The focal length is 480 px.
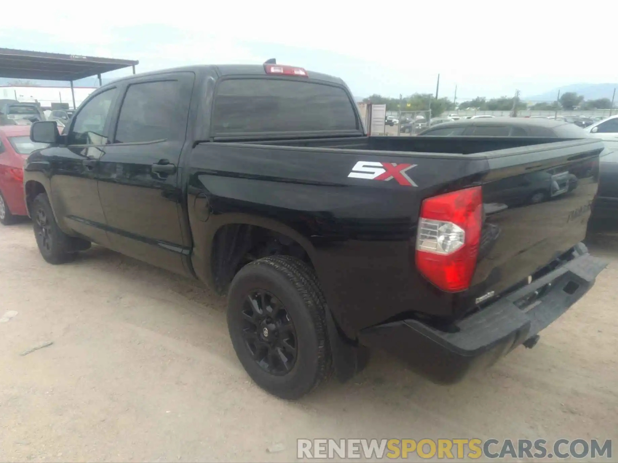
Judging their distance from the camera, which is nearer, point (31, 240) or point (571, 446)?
point (571, 446)

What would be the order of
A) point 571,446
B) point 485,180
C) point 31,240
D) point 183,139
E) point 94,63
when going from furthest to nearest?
point 94,63 > point 31,240 > point 183,139 > point 571,446 > point 485,180

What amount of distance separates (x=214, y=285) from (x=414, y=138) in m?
2.07

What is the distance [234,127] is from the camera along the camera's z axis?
340 centimetres

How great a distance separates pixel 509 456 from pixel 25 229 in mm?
7420

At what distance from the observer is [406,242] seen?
6.91ft

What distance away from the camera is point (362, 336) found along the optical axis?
2.41 m

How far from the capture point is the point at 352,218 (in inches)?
90.2

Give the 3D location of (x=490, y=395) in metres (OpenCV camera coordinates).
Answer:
(1.13, 1.02, 2.97)

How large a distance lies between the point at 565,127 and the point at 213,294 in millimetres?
5589

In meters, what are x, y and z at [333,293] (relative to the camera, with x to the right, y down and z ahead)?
(0.13, 0.32, 2.48)

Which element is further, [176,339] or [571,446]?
[176,339]

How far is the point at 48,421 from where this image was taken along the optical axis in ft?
9.12

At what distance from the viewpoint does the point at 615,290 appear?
4.52 meters

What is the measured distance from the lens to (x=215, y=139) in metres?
3.26

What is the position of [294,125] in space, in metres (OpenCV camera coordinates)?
(-0.12, -0.84, 3.81)

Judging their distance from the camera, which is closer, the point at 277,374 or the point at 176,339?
the point at 277,374

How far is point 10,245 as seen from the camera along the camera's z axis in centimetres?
646

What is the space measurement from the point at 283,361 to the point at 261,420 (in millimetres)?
357

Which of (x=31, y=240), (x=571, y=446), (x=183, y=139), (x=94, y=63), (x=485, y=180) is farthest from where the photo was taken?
(x=94, y=63)

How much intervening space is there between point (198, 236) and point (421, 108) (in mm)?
37927

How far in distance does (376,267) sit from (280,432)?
3.79ft

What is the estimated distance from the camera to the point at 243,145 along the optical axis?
2916mm
